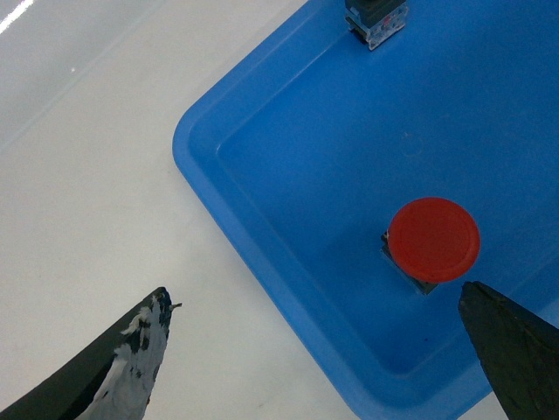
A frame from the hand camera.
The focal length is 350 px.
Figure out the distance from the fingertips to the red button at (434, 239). I'd put it at 77 millimeters.
